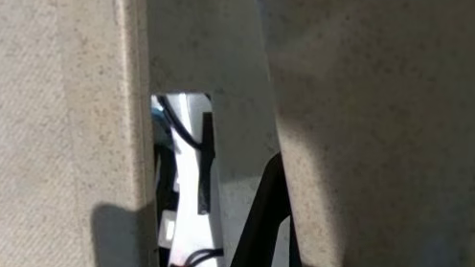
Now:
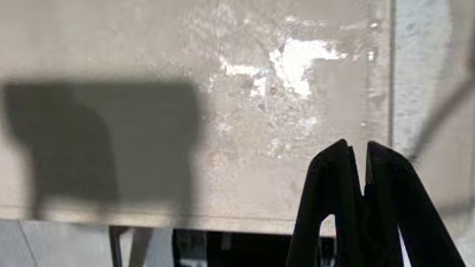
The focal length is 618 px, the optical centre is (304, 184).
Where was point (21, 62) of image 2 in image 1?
out of view
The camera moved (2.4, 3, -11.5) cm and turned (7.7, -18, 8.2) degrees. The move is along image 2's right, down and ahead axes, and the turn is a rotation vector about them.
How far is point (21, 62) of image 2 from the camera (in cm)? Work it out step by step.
In image 1: out of view, so can't triangulate
Depth ~ 38.7 cm
